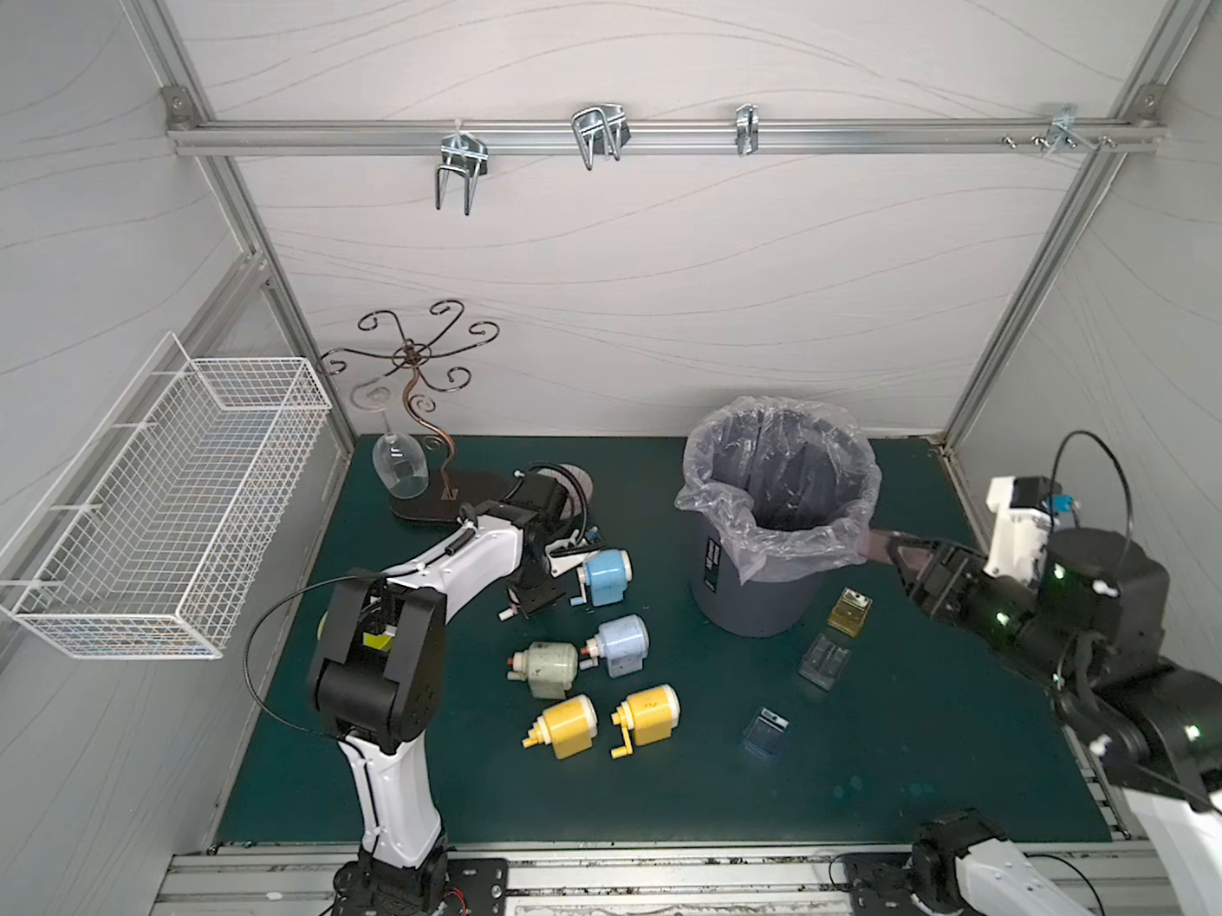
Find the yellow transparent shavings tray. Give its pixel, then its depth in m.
(850, 611), 0.998 m
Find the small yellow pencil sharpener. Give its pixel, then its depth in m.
(569, 727), 0.804 m
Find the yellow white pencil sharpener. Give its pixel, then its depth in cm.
(644, 718), 81.1 cm
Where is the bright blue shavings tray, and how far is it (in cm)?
(767, 733), 87.8 cm
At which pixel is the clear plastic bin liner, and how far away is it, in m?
(790, 487), 0.976 m
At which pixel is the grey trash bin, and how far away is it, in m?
(723, 601), 0.984 m
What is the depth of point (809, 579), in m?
0.802
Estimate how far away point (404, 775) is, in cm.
57.0
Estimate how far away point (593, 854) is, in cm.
78.6
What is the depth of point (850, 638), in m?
0.969
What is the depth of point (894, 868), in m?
0.760
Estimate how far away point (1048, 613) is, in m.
0.458
